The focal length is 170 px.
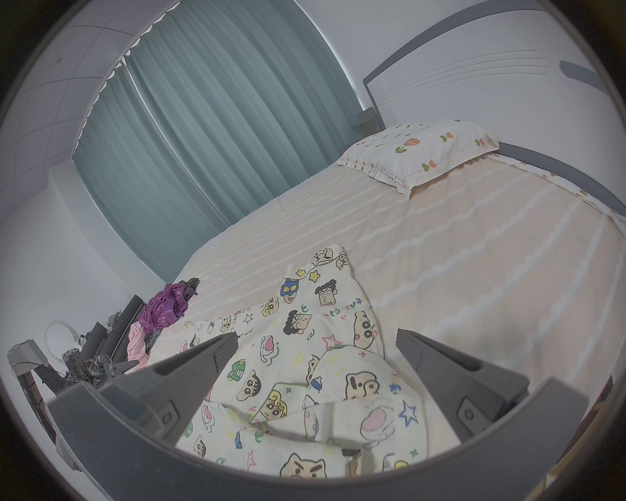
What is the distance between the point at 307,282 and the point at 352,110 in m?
1.61

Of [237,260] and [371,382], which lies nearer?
[371,382]

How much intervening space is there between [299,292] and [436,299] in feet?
0.76

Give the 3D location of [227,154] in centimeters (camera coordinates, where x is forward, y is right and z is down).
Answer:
(128.5, -76.3, -86.2)

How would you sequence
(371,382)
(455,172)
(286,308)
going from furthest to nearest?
1. (455,172)
2. (286,308)
3. (371,382)

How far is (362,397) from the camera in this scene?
0.458 ft

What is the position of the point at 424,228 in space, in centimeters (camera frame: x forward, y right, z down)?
(28.2, 21.3, -4.3)

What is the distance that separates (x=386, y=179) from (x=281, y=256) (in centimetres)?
39.0

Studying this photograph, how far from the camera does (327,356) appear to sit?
7.59 inches

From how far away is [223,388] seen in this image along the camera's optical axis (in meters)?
0.23

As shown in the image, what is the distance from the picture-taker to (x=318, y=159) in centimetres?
139.1

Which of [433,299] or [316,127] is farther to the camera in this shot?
[316,127]

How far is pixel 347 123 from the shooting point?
1277 mm

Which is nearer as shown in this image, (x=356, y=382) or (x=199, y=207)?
(x=356, y=382)

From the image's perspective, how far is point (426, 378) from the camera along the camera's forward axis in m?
0.06

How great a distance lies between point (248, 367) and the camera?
0.25 m

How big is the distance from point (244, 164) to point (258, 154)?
163 mm

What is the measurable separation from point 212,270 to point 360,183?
0.77 meters

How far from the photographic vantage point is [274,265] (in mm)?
470

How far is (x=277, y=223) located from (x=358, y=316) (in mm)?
607

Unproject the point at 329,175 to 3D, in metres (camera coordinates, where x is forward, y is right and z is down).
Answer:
(0.910, 0.095, -0.424)

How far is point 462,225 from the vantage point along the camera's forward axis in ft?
0.78

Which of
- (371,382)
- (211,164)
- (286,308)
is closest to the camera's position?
(371,382)
